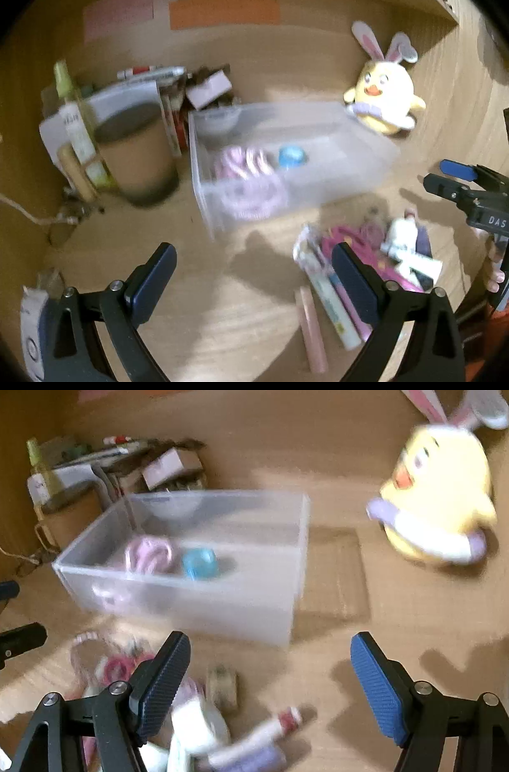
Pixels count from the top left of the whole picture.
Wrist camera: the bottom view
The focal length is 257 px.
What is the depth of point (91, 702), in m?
0.06
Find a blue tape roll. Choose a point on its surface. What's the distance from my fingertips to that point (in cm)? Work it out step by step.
Where the fingertips would meet: pixel (270, 642), depth ≈ 12.9 cm
Blue tape roll: pixel (199, 563), depth ≈ 28.6 cm
Forward = object depth - fingertip depth = 28.6 - 12.9 = 15.7 cm
Right of the fingertips ≈ -8.0 cm
Down from the fingertips ≈ -4.6 cm
Total distance = √(forward² + right² + down²) = √(15.7² + (-8.0)² + (-4.6)²) = 18.2 cm
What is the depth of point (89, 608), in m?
0.25
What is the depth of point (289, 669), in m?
0.20
